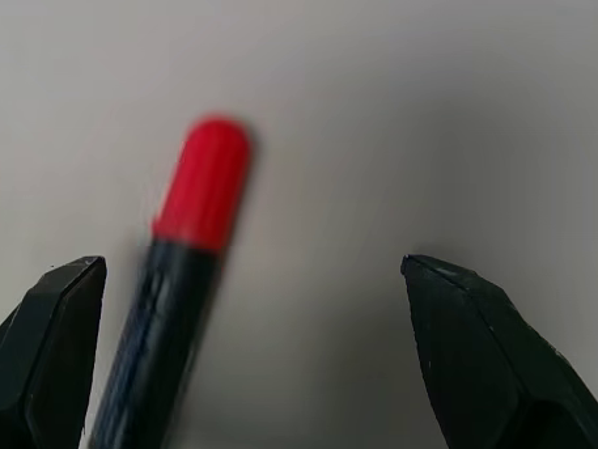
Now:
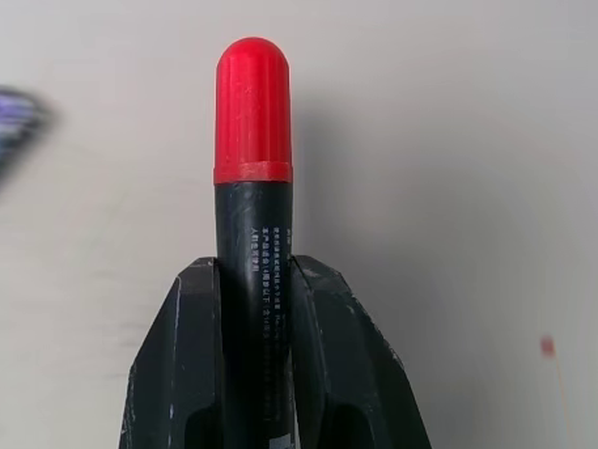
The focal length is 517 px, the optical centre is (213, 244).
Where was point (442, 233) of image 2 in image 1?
[468, 164]
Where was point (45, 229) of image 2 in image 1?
out of view
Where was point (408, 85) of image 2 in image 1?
out of view
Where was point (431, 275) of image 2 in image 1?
[469, 220]
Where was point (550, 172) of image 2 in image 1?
[580, 45]
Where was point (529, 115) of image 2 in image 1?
out of view
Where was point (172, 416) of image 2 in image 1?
on the gripper
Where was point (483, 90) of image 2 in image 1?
out of view
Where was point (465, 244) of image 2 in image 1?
[500, 168]
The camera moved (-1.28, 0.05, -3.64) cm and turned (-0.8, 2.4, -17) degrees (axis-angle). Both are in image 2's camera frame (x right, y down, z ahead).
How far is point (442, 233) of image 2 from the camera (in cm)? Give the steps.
In image 1: (468, 164)
Lens distortion: small
With the camera's turn undone = (468, 164) rotated by (0.8, -2.4, 17) degrees = (455, 232)
Shift in x = 455 - 442 = 13 px
Pixels from centre = 455 - 213 = 242 px
Depth = (focal length * move right - pixels from centre * move ahead) / shift = (517 * (-1.28) - 242 * (-3.64)) / 13 = (-661.76 - (-880.88)) / 13 = 219.12 / 13 = 16.9 cm
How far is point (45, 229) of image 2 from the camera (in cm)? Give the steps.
In image 1: out of view, so can't triangulate
Depth by eye ≈ 17.5 cm
